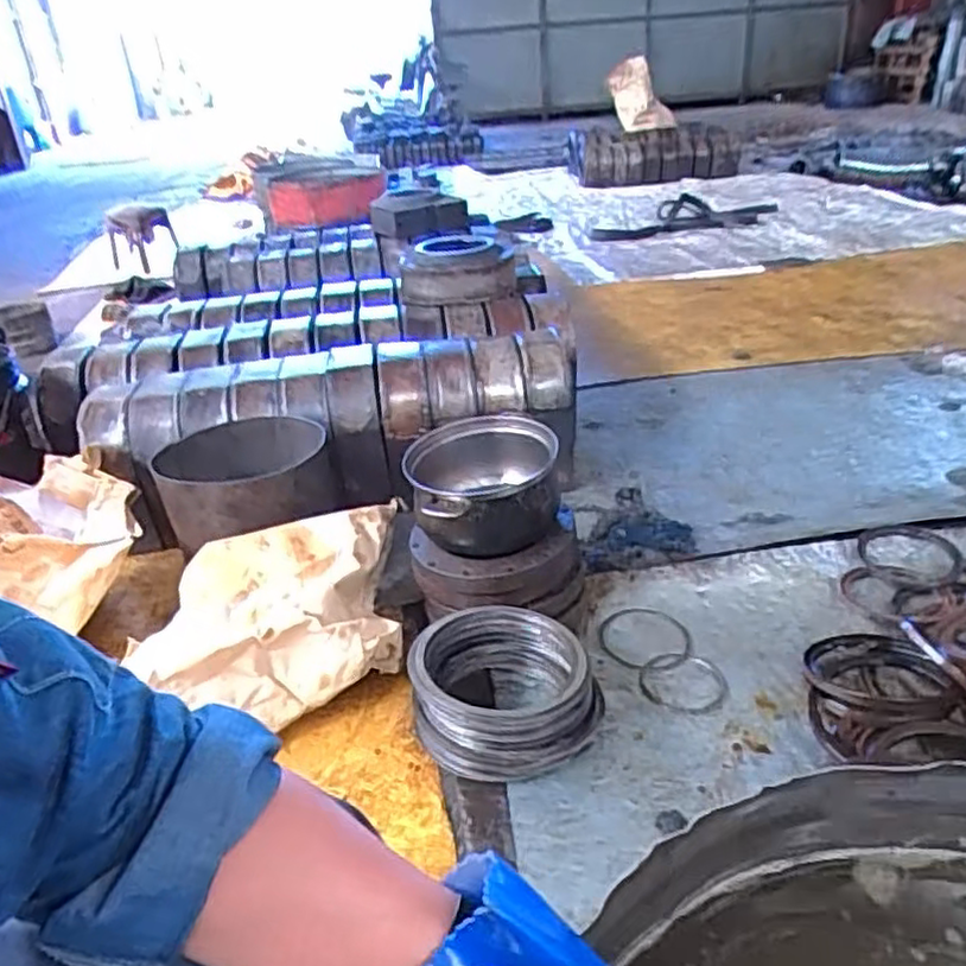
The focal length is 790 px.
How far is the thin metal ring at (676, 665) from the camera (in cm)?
113.7
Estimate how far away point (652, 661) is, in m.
1.215
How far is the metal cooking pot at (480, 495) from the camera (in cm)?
118.3
